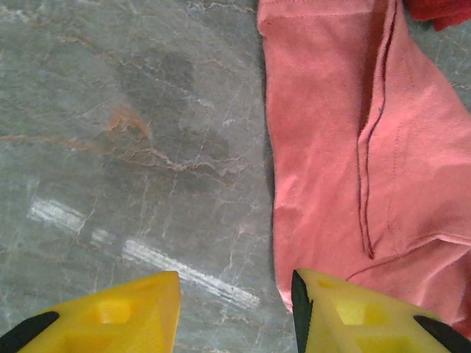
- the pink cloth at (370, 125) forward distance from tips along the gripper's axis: 3 inches
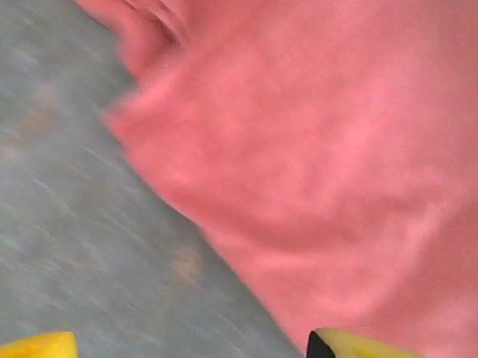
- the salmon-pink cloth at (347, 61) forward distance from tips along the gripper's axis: 5 inches
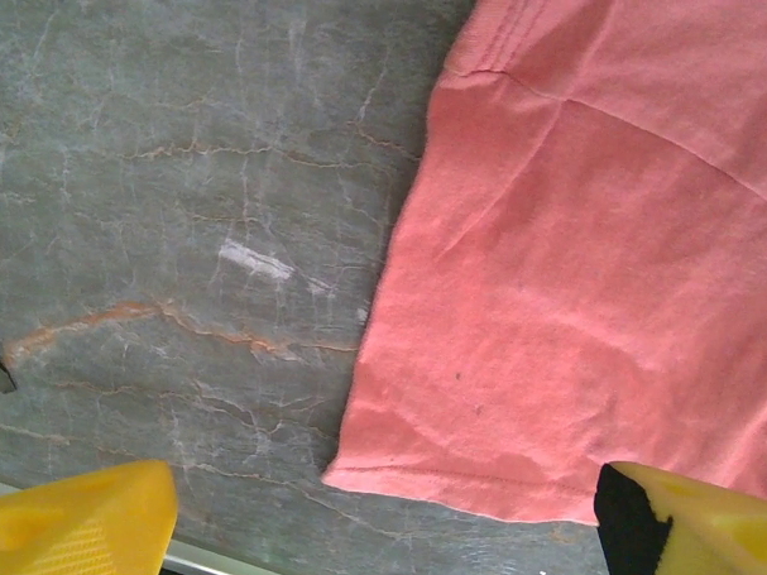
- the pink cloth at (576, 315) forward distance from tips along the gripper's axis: 4 inches
